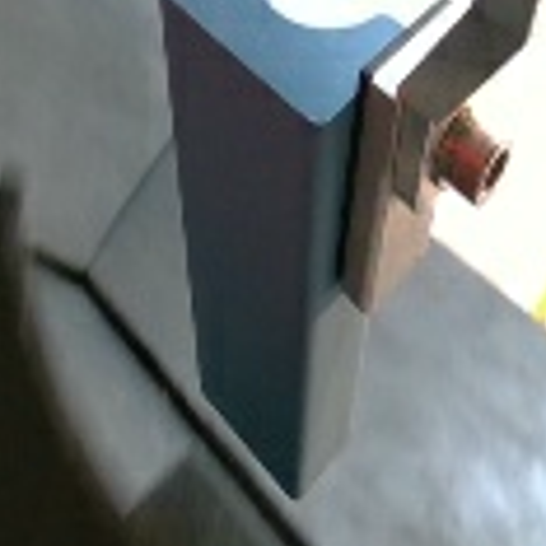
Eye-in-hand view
- Find the depth of the surface at (x=310, y=165). Answer in centimeters. Use a full sentence.
- The surface at (x=310, y=165) appears at a camera distance of 11.4 cm.
- Checking: how far is the surface at (x=189, y=492) from the surface at (x=347, y=459)? Answer in centimeters. Use a full sentence.
- In the real scene, the surface at (x=189, y=492) and the surface at (x=347, y=459) are separated by 16.1 cm, point to point.
- Which is nearest the camera out of the surface at (x=459, y=478) and the surface at (x=394, y=305)? Use a full sentence.
- Comparing the surface at (x=459, y=478) with the surface at (x=394, y=305), the nearer to the camera is the surface at (x=459, y=478).
- Estimate the camera's range to the surface at (x=217, y=21). Answer in centimeters. Use a full sentence.
- The camera depth at the surface at (x=217, y=21) is 11.9 cm.
